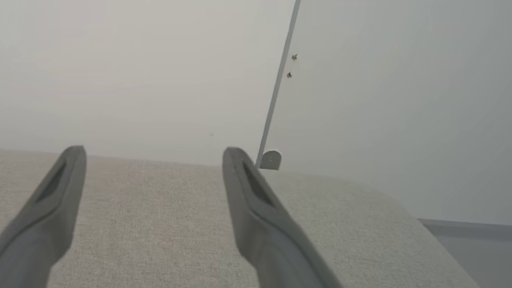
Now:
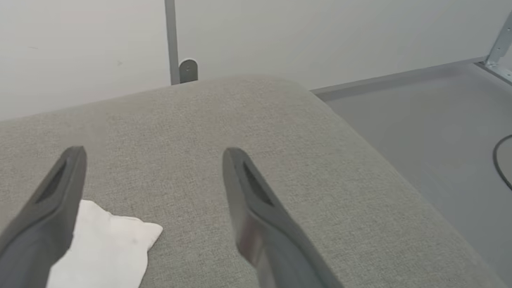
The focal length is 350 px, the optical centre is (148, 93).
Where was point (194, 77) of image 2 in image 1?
[276, 167]
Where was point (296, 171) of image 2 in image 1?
out of view
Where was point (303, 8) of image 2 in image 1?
[400, 131]
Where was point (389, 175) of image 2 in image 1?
out of view
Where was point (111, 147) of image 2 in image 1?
[214, 213]
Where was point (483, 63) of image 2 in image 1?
out of view
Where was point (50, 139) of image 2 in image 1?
[153, 187]
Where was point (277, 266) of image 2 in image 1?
on the gripper
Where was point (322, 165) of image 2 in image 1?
out of view
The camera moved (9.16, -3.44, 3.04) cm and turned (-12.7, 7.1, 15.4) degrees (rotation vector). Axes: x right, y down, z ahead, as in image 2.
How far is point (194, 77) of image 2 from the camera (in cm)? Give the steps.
Same point in image 1: (276, 167)
Lens distortion: small
Without the rotation = (276, 167) rotated by (12.7, -7.1, -15.4) degrees = (232, 59)
Disparity in x = 232 - 194 = 38 px
Pixels from centre = 232 - 148 = 84 px
Depth = (focal length × move right - pixels from centre × move ahead) / disparity = (350 × 9.16 - 84 × 3.04) / 38 = (3206 - 255.36) / 38 = 2950.64 / 38 = 77.6 cm
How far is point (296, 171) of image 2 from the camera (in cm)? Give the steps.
Same point in image 1: out of view, so can't triangulate
Estimated depth ≈ 36.4 cm
